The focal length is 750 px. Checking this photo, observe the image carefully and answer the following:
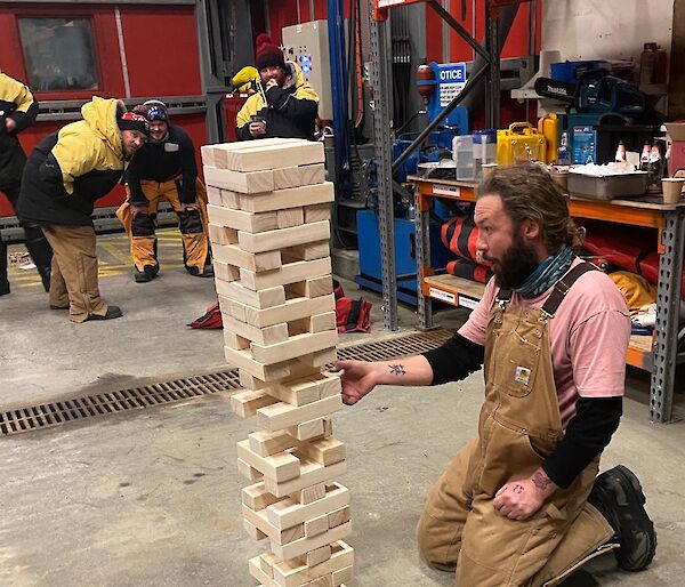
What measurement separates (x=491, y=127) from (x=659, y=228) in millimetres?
2246

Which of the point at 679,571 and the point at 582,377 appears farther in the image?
the point at 679,571

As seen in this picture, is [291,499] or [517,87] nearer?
[291,499]

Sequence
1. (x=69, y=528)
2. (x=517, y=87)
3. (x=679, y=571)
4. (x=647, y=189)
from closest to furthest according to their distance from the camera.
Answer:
(x=679, y=571), (x=69, y=528), (x=647, y=189), (x=517, y=87)

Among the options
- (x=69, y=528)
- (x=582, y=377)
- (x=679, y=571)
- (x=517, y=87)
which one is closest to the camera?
(x=582, y=377)

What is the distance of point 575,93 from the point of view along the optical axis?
13.6 ft

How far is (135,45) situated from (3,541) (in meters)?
7.28

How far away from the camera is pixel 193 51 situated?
9.05 m

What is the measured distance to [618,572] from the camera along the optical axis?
2.33 m

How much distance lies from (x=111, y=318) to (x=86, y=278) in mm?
335

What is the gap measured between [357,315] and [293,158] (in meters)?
3.11

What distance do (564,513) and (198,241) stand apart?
4.97m

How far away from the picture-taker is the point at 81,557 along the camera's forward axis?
2543mm

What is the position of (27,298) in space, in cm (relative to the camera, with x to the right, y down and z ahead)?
(-253, 4, 599)

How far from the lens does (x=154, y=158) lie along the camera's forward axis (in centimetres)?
604

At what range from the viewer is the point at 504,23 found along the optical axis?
15.9 feet

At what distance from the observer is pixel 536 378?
2043 millimetres

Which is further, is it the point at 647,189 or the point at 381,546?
the point at 647,189

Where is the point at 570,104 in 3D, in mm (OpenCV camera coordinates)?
(1291, -1071, 4230)

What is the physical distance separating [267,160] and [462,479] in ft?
4.04

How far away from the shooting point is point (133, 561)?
2.51 meters

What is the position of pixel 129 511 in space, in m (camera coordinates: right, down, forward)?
(-0.81, 0.82, 2.83)

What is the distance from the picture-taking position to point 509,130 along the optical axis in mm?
4203
